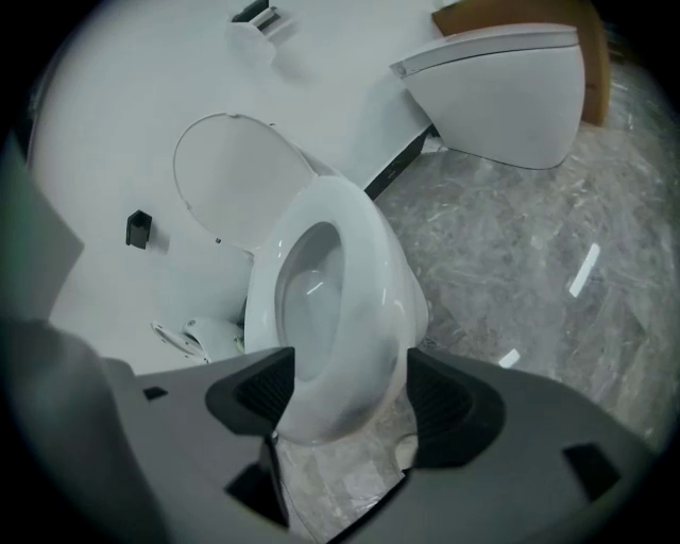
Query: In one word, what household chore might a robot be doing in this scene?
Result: Cleaning
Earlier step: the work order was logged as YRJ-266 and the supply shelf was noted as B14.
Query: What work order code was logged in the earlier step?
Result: YRJ-266
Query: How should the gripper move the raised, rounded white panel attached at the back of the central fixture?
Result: Hold its edge and lower it gently
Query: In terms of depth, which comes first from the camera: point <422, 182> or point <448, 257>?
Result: Point <448, 257>.
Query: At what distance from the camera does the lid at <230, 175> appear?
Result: 35.3 cm.
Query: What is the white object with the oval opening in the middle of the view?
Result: A toilet bowl
